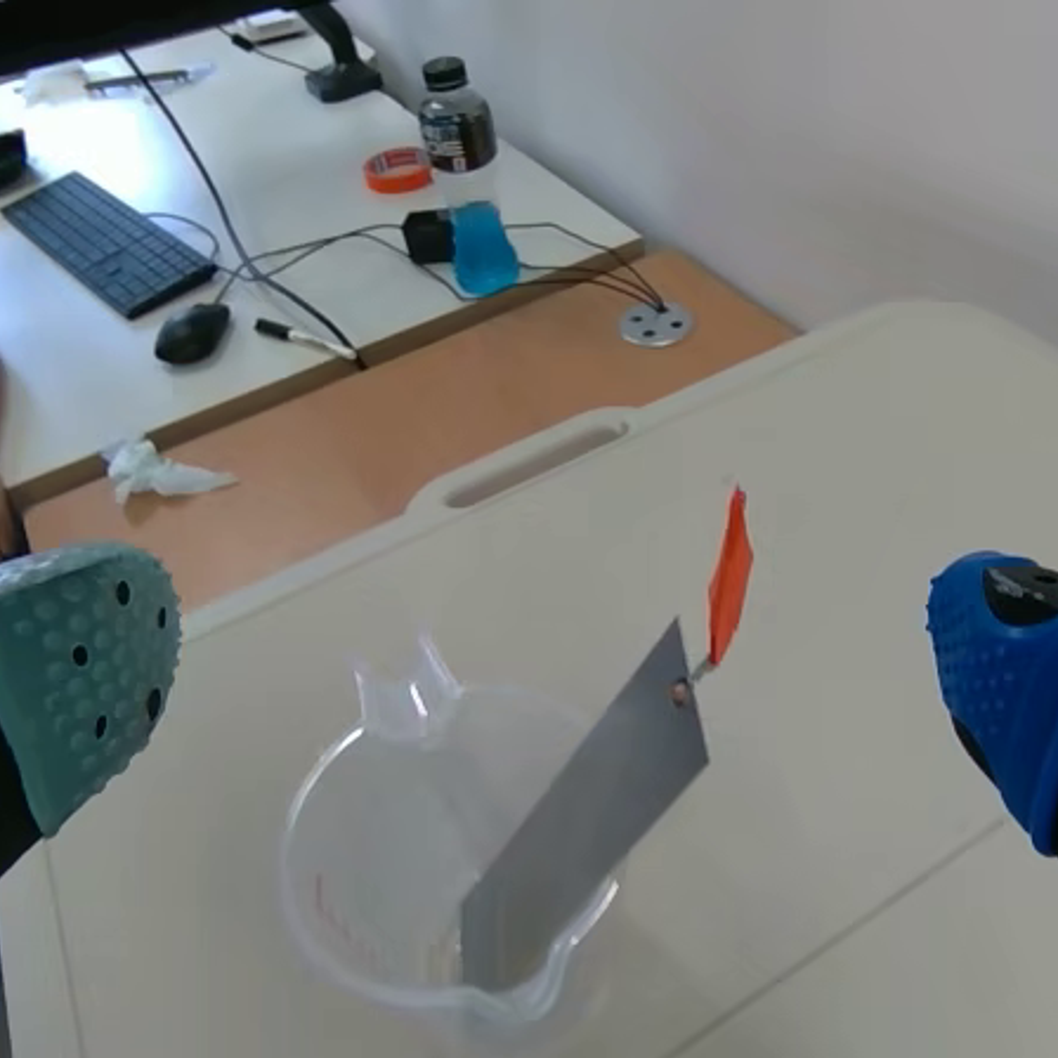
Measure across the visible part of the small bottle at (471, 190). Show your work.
Real size ≈ 22.7 cm
Opposite edges: (442, 57), (494, 292)
Size in the image = √((494 − 442)² + (292 − 57)²) = 241 px
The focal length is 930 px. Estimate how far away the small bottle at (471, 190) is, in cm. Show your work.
Distance = focal length × real size / size in the image = 930 × 22.7 / 241 = 87.6 cm
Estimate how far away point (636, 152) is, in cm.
100.6
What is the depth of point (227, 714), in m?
0.376
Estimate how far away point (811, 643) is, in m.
0.380
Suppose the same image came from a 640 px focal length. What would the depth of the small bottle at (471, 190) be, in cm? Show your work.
Distance = focal length × real size / size in the image = 640 × 22.7 / 241 = 60.3 cm
